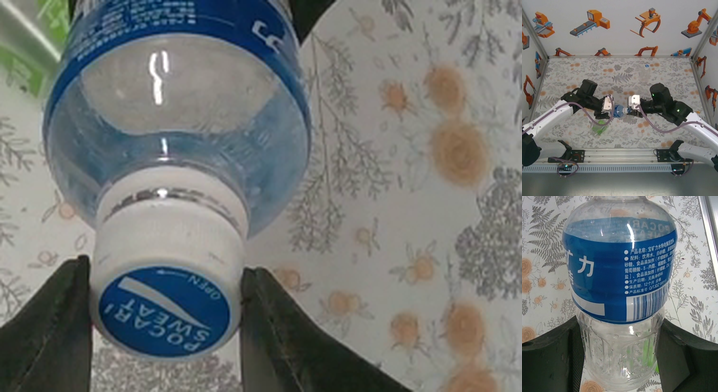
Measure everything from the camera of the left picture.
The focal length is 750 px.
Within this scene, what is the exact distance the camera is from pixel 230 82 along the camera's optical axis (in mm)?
160

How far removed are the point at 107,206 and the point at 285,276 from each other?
274 mm

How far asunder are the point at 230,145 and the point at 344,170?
286 mm

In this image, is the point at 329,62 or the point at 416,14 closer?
the point at 329,62

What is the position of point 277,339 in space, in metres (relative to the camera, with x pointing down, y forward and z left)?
(0.020, 0.104, -0.002)

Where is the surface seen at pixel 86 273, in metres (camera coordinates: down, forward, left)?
(0.014, 0.136, 0.033)

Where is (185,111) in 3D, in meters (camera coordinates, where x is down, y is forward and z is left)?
(-0.018, 0.157, 0.016)

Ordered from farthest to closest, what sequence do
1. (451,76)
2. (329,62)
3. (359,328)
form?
(451,76) > (329,62) > (359,328)

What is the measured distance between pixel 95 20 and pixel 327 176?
28.0 cm

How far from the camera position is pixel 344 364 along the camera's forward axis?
97 mm

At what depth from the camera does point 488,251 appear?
1.538 feet

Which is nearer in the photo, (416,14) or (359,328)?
(359,328)

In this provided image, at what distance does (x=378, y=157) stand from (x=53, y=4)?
0.213 metres

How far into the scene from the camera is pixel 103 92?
158 mm

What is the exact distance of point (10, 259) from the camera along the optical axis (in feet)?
1.178

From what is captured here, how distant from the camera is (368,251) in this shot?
1.434 ft

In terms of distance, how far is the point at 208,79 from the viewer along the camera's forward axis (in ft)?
0.519

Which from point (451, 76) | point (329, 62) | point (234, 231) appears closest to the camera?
point (234, 231)

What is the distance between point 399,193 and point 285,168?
0.944 feet

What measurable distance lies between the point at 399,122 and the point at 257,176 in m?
0.310

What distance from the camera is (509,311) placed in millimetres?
466

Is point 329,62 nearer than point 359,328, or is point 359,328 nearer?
point 359,328

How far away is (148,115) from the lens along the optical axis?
156 mm
